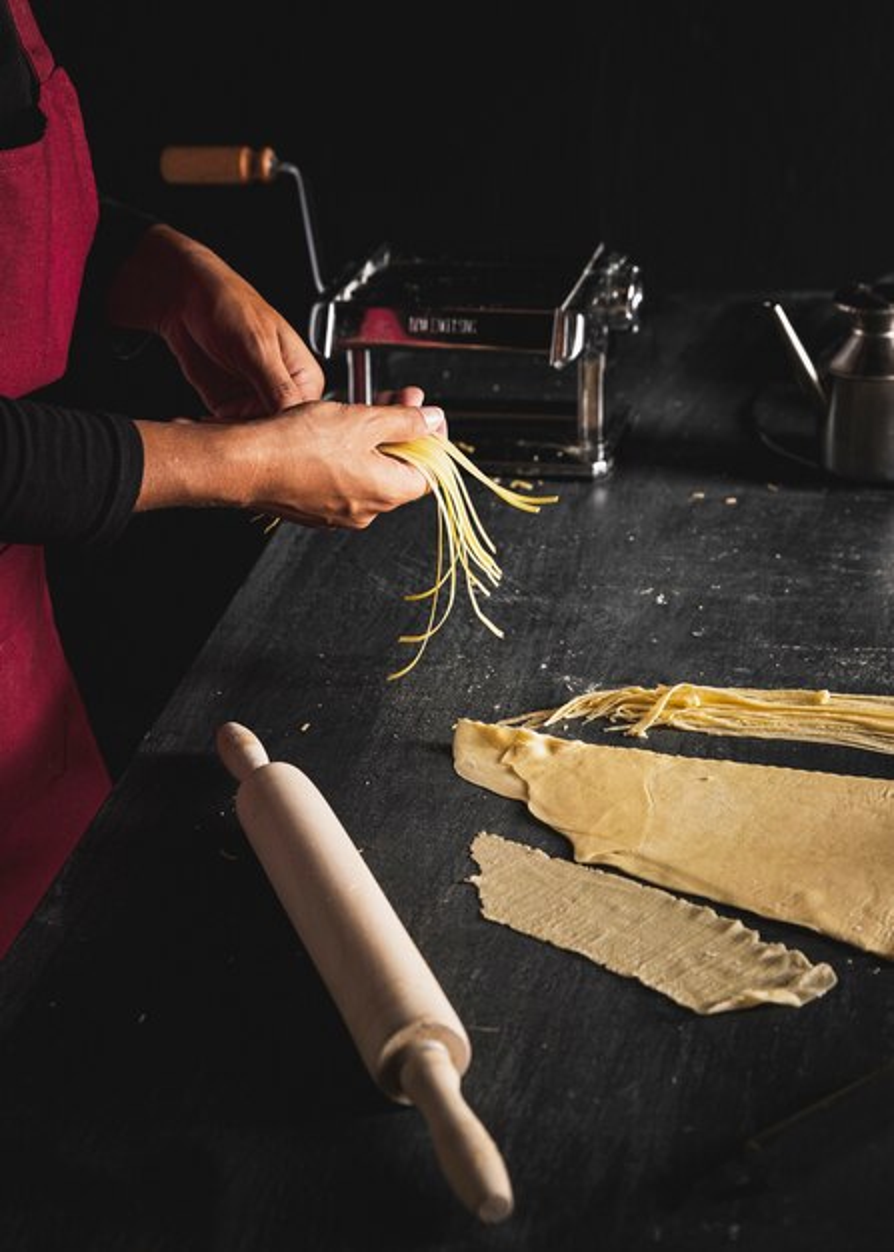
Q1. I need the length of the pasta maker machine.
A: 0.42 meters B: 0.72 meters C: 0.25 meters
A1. A

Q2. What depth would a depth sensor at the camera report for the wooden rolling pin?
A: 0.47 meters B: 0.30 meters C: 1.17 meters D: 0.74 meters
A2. C

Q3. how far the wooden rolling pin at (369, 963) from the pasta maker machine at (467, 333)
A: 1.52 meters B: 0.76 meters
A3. B

